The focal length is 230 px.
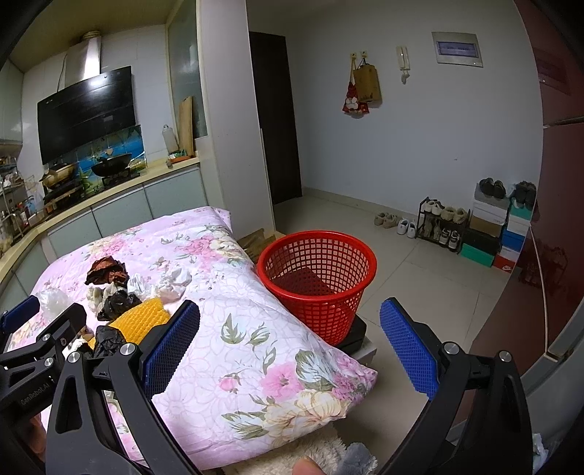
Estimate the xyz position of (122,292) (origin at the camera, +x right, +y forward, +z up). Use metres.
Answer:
(-0.248, 0.257, -0.078)

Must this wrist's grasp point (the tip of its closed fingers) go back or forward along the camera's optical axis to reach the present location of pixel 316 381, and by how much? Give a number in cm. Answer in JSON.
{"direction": "forward", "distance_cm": 5.5}

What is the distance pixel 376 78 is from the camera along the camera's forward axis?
1430mm

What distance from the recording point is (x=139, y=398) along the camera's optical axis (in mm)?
41

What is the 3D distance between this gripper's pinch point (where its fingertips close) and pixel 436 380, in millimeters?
91

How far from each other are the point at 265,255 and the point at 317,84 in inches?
88.24

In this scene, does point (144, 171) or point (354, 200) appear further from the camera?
point (354, 200)

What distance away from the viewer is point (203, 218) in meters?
0.574

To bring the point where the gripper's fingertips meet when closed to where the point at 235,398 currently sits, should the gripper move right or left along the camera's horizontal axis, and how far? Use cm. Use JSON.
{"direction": "left", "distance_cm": 5.2}

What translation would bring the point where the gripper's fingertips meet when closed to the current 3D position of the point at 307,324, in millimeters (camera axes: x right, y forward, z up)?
(28, 217, -100)

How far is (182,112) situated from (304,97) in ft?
4.712

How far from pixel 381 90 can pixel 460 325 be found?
183.5cm

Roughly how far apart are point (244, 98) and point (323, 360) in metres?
1.282

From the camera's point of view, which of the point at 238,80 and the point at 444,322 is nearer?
the point at 444,322

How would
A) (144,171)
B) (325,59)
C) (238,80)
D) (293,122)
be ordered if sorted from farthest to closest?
1. (293,122)
2. (325,59)
3. (144,171)
4. (238,80)

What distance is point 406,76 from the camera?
1.262 meters

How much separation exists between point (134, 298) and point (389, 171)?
2.045 metres

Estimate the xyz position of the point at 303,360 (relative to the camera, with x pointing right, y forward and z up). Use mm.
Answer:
(14, 208, -124)

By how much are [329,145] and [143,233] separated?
6.908 feet

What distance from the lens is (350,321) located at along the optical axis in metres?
0.387

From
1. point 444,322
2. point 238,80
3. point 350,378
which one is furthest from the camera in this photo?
point 238,80

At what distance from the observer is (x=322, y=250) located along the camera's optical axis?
484mm

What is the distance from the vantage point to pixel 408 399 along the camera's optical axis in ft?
2.052

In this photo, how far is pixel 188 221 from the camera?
573mm

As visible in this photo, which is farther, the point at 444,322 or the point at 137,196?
the point at 137,196

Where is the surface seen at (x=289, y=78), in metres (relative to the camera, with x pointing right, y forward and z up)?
(-0.006, 2.087, 1.835)

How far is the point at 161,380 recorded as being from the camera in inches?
2.44
